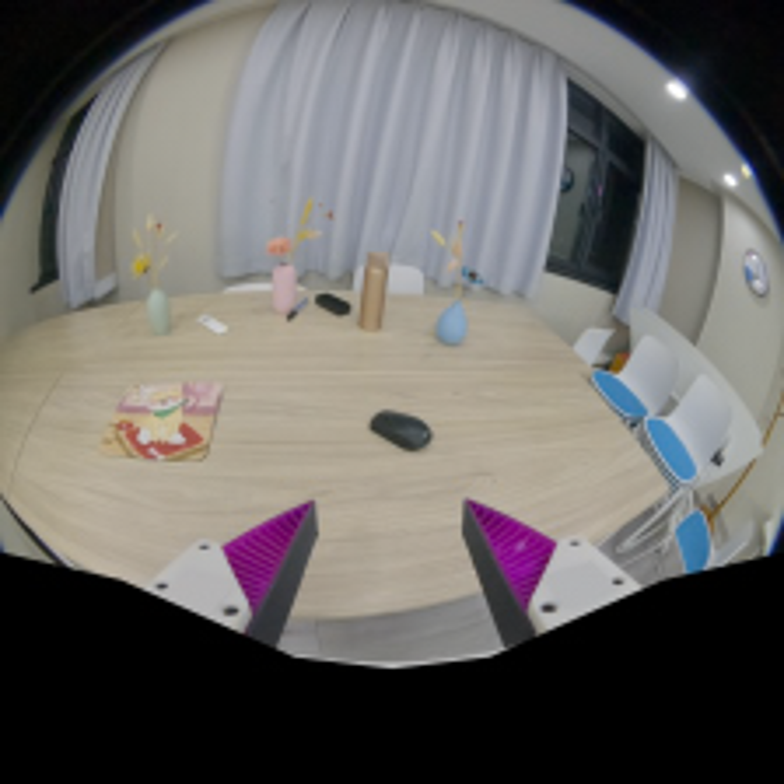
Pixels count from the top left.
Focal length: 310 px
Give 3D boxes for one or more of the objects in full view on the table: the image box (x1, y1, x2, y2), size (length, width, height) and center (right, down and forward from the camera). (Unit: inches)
1. black computer mouse: [371, 410, 434, 452]; [4.2, 1.8, 1.3]; [0.5, 2.6, 20.4] in

